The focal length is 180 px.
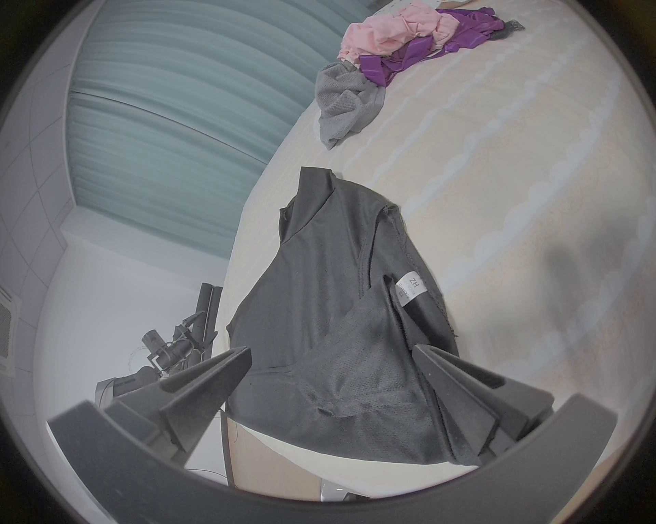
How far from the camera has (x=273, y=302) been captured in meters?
0.322

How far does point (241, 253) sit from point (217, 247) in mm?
1956

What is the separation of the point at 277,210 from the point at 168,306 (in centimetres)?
240.3

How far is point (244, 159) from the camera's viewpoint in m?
1.352

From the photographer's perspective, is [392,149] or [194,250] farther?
[194,250]

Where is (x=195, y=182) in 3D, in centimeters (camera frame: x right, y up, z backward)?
(-132.9, 80.4, -143.2)

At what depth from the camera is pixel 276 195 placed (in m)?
0.570

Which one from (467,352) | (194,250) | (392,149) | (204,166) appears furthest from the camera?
(194,250)

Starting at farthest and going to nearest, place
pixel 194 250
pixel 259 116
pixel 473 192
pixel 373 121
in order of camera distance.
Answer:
pixel 194 250 > pixel 259 116 > pixel 373 121 > pixel 473 192

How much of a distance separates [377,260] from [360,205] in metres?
0.076

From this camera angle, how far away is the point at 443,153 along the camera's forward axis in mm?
139

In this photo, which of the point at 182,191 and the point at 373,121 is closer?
the point at 373,121

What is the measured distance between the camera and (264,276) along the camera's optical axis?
1.319ft

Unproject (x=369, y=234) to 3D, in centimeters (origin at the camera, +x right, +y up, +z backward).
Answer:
(4.4, 2.9, -18.1)

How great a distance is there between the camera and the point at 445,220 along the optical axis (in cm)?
12.8

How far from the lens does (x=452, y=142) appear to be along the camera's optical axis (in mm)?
132

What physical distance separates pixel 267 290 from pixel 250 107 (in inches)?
57.88

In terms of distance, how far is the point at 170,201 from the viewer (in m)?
1.517

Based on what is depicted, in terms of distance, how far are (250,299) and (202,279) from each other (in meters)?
2.363

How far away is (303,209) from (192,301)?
99.30 inches

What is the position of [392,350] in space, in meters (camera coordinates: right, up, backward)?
(0.048, -0.065, -0.118)

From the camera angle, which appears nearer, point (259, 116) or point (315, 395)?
point (315, 395)

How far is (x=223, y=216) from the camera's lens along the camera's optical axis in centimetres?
185.5
